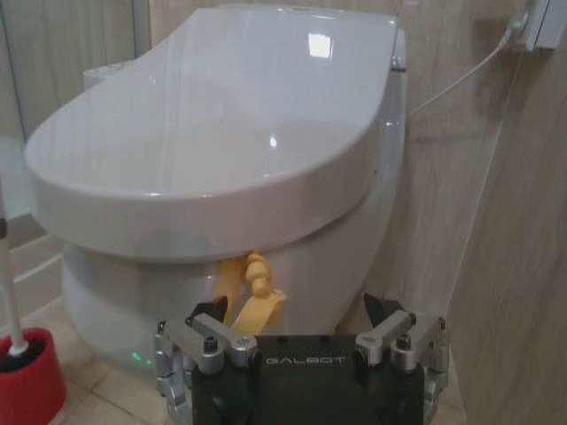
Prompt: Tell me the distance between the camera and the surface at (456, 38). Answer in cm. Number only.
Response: 63.6

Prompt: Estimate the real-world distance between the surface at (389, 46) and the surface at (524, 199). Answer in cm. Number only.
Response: 37.3

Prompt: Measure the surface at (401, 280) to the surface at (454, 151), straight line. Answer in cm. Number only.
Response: 27.3

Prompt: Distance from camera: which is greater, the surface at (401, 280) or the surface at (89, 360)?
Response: surface at (401, 280)

